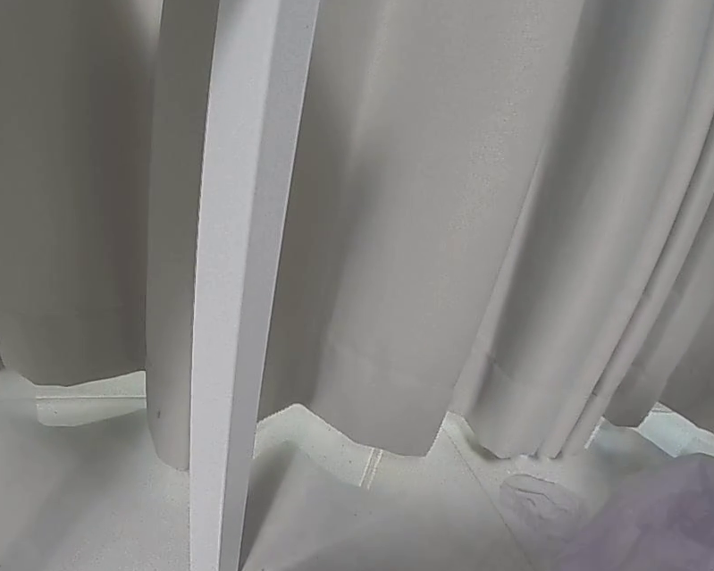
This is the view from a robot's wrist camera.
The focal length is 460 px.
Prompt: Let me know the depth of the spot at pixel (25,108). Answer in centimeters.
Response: about 31.9 cm

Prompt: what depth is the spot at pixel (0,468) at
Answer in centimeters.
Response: about 31.3 cm

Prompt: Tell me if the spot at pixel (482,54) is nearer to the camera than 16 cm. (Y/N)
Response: N

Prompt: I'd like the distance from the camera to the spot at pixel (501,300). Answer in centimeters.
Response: about 46.5 cm

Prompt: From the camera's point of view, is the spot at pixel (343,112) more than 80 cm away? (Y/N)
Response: N

